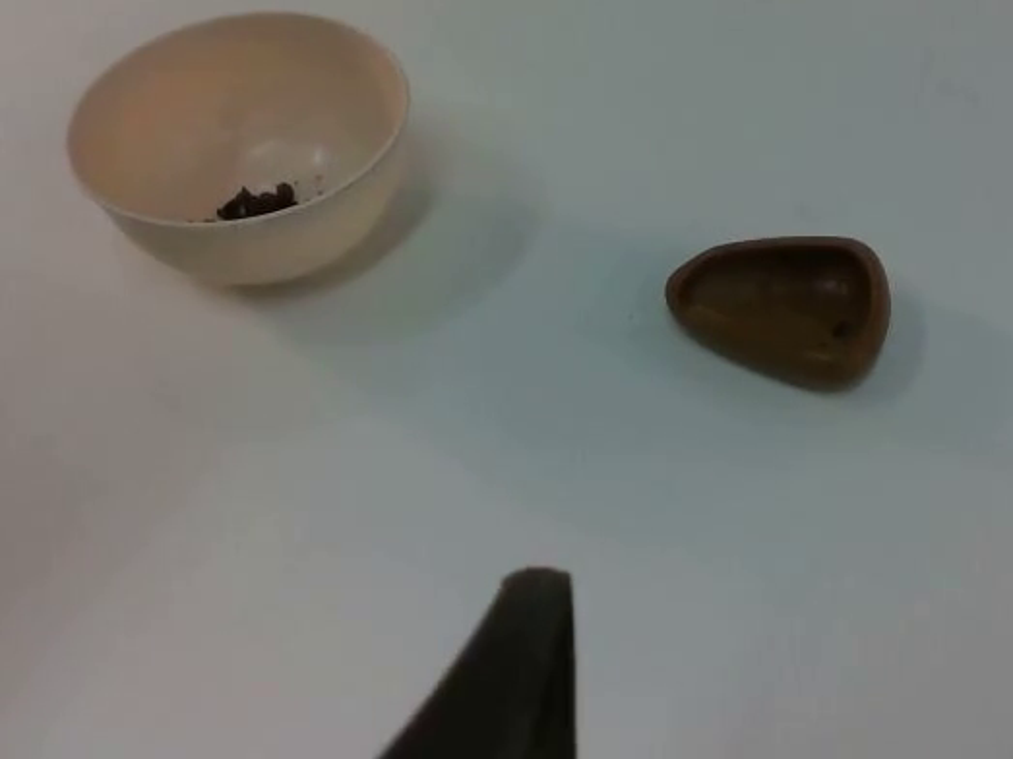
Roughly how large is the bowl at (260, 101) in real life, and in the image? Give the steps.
True span ≈ 13.8 cm
Edge pixels: (68, 149), (398, 149)
Span in the image = 398 − 68 = 330 px
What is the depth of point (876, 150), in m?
0.591
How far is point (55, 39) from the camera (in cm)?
66.2
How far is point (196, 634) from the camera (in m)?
0.423
